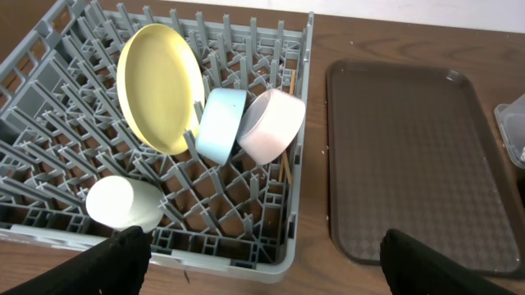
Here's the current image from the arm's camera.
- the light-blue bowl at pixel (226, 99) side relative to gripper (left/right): left
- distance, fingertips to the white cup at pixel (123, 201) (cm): 28.2
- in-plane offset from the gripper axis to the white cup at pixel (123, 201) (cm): left 17.0; down 12.6
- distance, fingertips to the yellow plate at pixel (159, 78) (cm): 36.0
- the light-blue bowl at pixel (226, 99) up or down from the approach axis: down
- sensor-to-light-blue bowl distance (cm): 35.5
